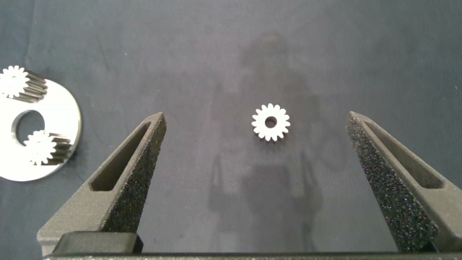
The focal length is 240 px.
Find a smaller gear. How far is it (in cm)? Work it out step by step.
Location: (271, 114)
Endpoints: (269, 140), (273, 105)
Size in the image = √((273 - 269)² + (140 - 105)²) = 35 px
Actual size ≈ 4.1 cm
Distance from the camera = focal length × actual size / size in the image = 240 × 4.1 / 35 = 28.1 cm
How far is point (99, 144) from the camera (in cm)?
30.7
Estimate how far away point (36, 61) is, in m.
0.335
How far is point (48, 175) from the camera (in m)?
0.308
